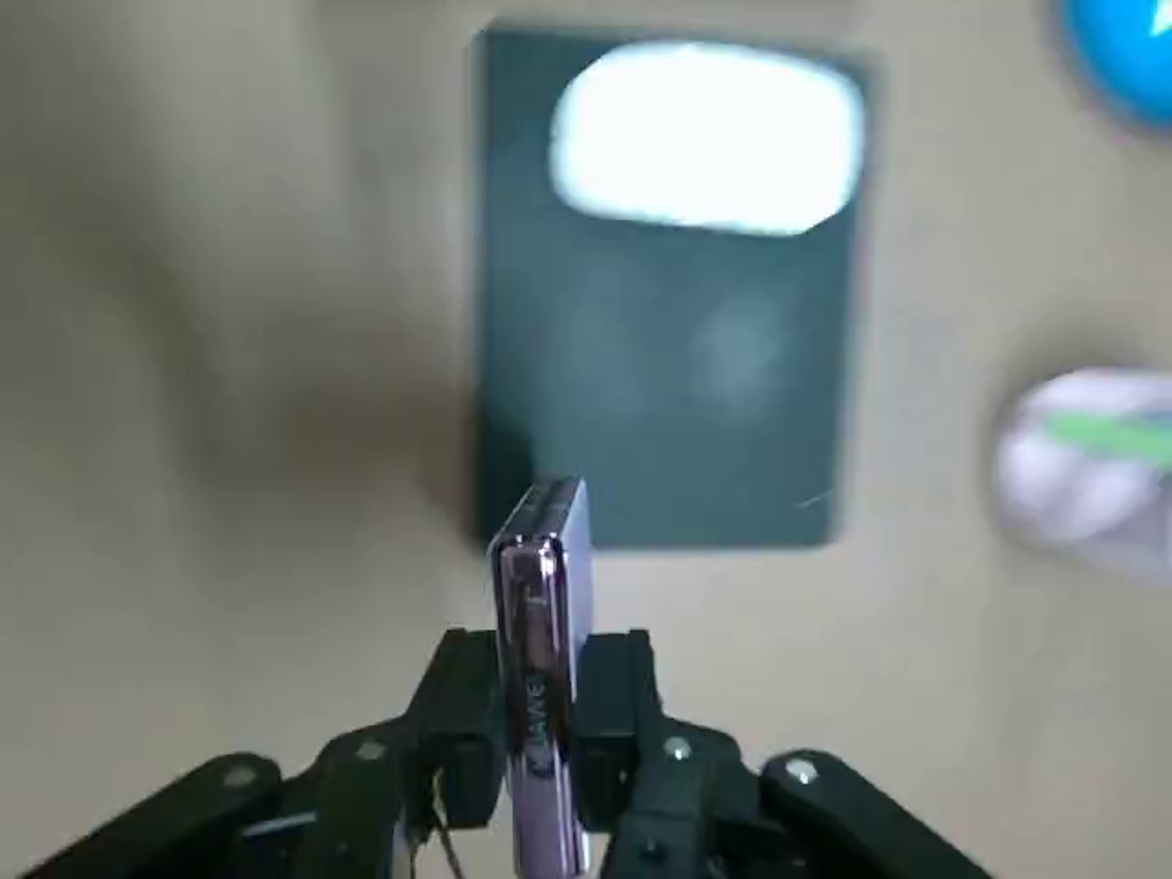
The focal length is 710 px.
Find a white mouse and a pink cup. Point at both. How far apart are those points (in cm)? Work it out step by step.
White mouse: at (709, 136), depth ≈ 27.0 cm
Pink cup: at (1090, 458), depth ≈ 30.0 cm
Difference in the image plane ≈ 20.9 cm
Depth difference = 30.0 − 27.0 = 3.0 cm
Distance = √(difference in the image plane² + depth difference²) = √(20.9² + 3.0²) = 21.1 cm
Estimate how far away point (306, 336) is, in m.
0.266
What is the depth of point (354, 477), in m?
0.276
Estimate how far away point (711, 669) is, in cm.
30.9
